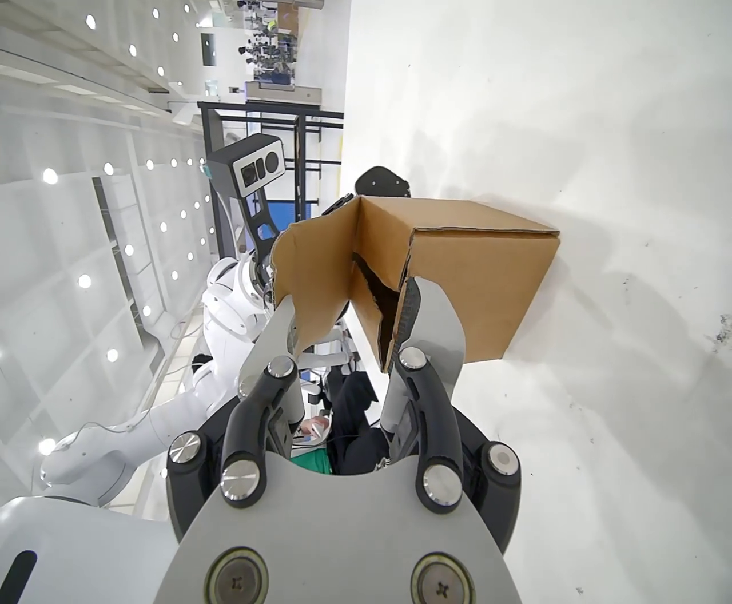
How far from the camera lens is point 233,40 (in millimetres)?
4396

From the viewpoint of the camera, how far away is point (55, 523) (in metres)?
0.323

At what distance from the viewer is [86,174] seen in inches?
137.79

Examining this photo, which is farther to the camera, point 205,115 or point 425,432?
point 205,115

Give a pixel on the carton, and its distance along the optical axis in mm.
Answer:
(479, 285), 134 mm

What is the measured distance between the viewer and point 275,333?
0.104m

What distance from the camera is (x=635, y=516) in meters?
0.099

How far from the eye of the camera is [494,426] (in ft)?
0.596

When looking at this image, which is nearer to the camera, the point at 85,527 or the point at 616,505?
the point at 616,505

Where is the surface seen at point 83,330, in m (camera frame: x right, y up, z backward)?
(-3.423, -0.397, -3.452)

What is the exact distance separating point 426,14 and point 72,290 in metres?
4.692

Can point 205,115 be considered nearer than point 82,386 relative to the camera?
Yes

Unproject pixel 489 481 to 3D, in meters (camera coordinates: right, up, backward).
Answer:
(0.033, -0.043, -0.064)

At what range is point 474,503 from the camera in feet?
0.207

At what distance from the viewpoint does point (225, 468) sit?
0.062m

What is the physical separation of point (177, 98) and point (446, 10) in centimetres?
652.9

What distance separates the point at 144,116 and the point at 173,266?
2.578 meters

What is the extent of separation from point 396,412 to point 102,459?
615 millimetres
